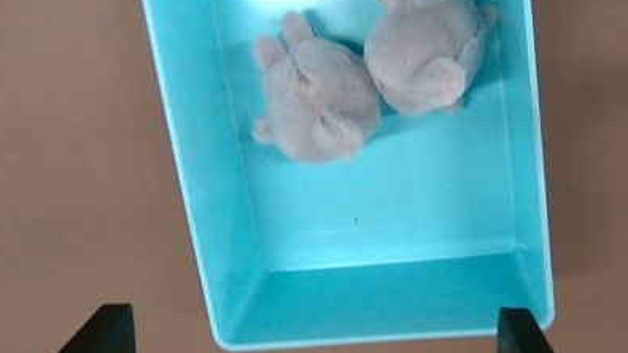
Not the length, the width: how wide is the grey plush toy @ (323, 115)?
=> 8.1 cm or so.
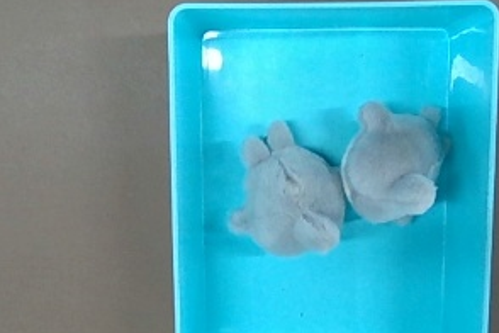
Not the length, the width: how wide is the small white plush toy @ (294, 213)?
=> 8.3 cm or so.
